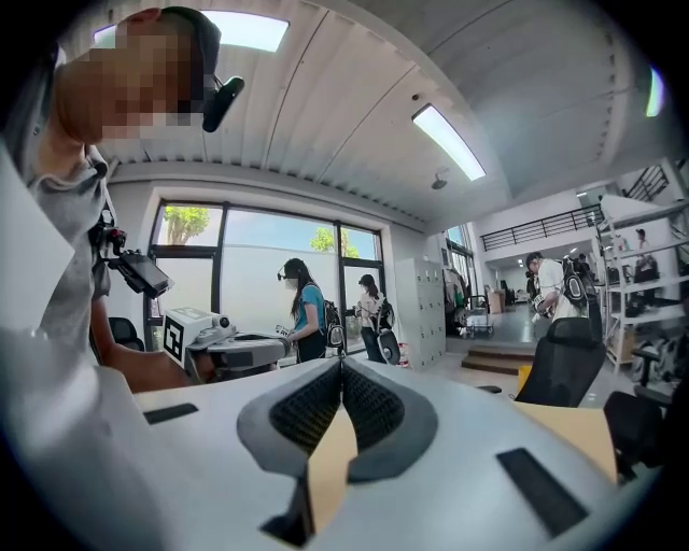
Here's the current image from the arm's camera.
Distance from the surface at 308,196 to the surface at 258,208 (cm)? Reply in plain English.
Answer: Measured in 3D, the distance from the surface at 258,208 to the surface at 308,196 is 65.3 cm.
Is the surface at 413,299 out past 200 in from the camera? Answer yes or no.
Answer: no
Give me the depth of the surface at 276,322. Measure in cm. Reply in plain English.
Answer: In this image, the depth of the surface at 276,322 is roughly 183.3 cm.
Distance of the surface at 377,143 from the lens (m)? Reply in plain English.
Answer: From the viewpoint of this photo, the surface at 377,143 is 1.445 m away.
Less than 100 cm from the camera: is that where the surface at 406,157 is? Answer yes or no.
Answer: no
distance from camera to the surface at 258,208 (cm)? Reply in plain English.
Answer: From the lens, the surface at 258,208 is about 185.0 cm away.
